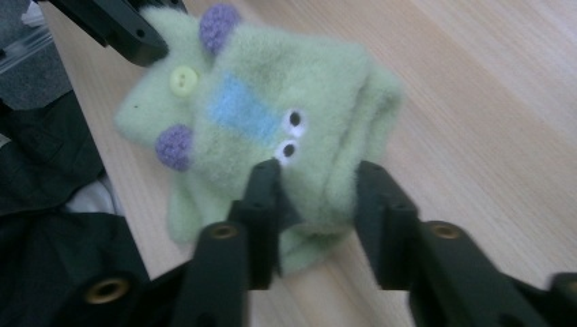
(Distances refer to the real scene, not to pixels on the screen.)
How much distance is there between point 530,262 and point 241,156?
0.123 m

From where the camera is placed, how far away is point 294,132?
119mm

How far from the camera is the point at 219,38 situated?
0.116 metres

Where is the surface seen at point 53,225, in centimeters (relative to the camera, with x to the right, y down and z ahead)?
(-18.6, 4.9, 23.3)

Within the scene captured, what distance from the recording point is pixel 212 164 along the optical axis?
11.9cm

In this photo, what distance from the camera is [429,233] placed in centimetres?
6.7

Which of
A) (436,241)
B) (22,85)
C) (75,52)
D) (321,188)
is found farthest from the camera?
(22,85)

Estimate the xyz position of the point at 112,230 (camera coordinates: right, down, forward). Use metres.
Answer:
(-0.139, 0.053, 0.232)

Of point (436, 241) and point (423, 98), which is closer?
point (436, 241)

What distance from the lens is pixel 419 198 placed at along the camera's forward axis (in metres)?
0.131

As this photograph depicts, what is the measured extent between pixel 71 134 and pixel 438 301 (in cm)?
34.6

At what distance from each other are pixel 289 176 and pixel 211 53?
0.200ft

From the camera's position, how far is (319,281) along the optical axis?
127 millimetres

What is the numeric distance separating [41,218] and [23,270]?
0.127 ft

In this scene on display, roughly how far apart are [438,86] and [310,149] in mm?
79

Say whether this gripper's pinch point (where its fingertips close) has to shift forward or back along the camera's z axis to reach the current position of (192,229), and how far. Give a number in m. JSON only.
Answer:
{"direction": "forward", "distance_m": 0.026}

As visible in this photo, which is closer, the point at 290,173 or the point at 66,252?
the point at 290,173

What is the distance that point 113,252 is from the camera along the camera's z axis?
226 millimetres

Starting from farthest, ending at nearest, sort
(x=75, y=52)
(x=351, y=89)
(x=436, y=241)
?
(x=75, y=52), (x=351, y=89), (x=436, y=241)

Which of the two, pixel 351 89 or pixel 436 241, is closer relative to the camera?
pixel 436 241

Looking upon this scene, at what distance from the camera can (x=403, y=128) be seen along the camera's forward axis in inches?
5.56

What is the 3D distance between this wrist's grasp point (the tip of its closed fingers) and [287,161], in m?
0.011

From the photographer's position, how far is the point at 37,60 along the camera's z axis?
3.566 ft

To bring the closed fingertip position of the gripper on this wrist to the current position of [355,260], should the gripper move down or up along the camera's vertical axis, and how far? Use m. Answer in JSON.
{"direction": "down", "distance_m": 0.035}

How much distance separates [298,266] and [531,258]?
94mm

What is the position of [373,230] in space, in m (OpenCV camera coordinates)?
(0.022, 0.018, 0.077)

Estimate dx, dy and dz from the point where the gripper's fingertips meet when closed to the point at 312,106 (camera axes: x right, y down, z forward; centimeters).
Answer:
(0.1, -2.9, 0.5)
